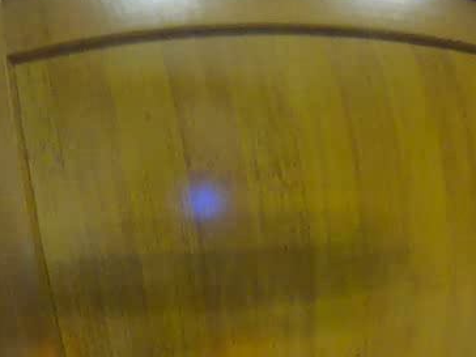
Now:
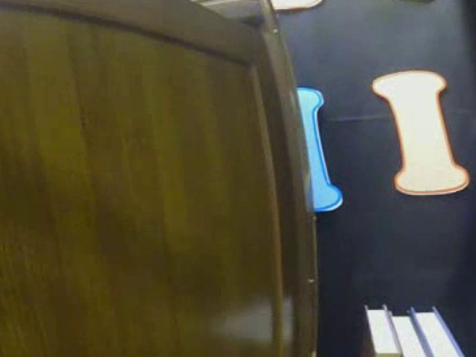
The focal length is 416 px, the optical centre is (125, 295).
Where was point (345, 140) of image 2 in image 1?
hidden
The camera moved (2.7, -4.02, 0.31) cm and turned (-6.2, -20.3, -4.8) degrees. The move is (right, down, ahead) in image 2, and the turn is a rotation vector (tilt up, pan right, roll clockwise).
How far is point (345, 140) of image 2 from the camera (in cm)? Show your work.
Match in image 1: hidden, so can't triangulate
Depth ≈ 72.2 cm
